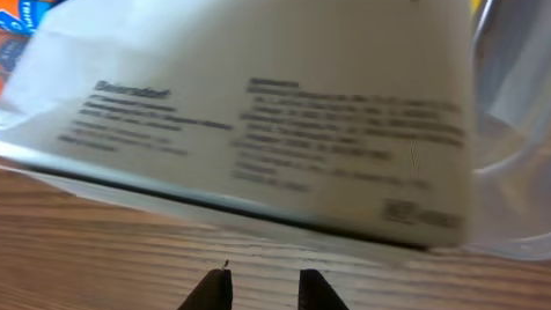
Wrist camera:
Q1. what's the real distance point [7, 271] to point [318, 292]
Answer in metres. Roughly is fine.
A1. 0.30 m

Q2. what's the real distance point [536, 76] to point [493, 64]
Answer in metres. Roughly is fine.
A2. 0.02 m

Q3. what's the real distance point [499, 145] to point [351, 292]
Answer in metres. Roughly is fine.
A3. 0.11 m

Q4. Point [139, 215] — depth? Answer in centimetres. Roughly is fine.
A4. 23 cm

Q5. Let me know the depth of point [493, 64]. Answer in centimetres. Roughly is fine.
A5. 17 cm

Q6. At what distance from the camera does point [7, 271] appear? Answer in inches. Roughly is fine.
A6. 11 in

